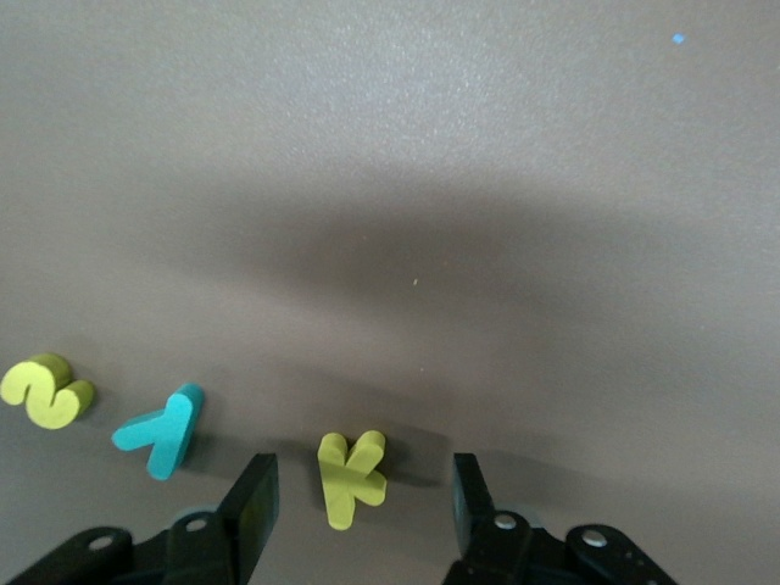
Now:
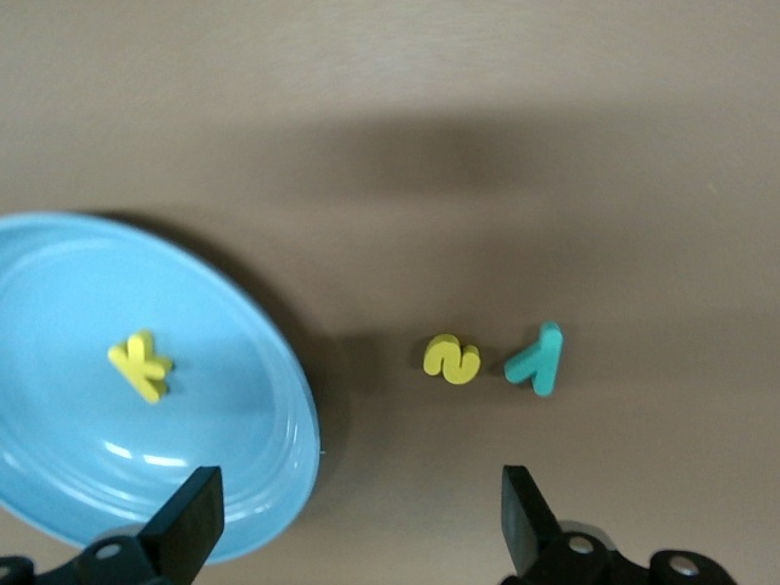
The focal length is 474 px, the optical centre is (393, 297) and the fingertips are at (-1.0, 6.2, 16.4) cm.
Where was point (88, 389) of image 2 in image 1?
out of view
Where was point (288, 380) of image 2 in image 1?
out of view
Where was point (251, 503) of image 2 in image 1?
out of view
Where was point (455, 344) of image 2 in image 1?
[48, 371]
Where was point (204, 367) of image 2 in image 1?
out of view
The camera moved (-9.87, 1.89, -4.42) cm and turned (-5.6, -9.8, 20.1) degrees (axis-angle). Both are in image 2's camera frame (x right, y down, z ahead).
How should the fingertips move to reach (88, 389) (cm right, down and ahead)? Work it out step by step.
Match in image 1: out of view, so can't triangulate
Depth by eye: about 24.0 cm
Right of the camera: about -15.7 cm
Down from the camera: about 4.7 cm
From the fingertips = (right, down, depth) - fingertips = (-15.7, 4.7, 24.0) - (-1.0, 6.2, 16.4) = (-14.7, -1.5, 7.6) cm
Would the fingertips close on that exact spot? no
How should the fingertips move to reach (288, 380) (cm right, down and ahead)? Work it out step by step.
Match in image 1: out of view, so can't triangulate
Depth by eye: about 21.3 cm
Right of the camera = (x - centre x) * depth / focal length = (288 - 393) * 21.3 / 474 = -4.7 cm
Down from the camera = (y - centre y) * depth / focal length = (380 - 297) * 21.3 / 474 = 3.7 cm
From the fingertips = (right, down, depth) - fingertips = (-4.7, 3.7, 21.3) - (-1.0, 6.2, 16.4) = (-3.7, -2.5, 4.9) cm
Would the fingertips close on that exact spot? no
